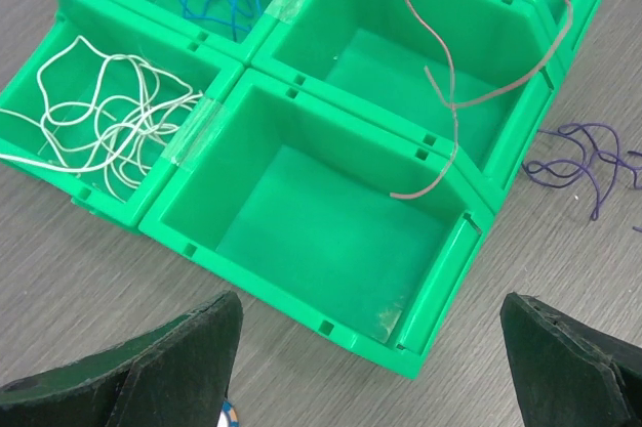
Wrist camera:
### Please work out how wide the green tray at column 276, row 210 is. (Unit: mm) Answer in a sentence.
For the green tray at column 276, row 210, the width is 119 millimetres.

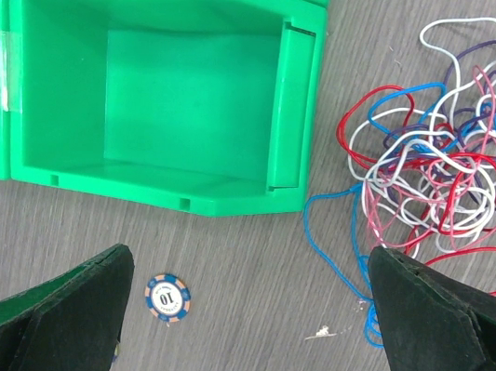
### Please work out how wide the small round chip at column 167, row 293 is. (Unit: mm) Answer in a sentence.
For the small round chip at column 167, row 293, the width is 40 millimetres.

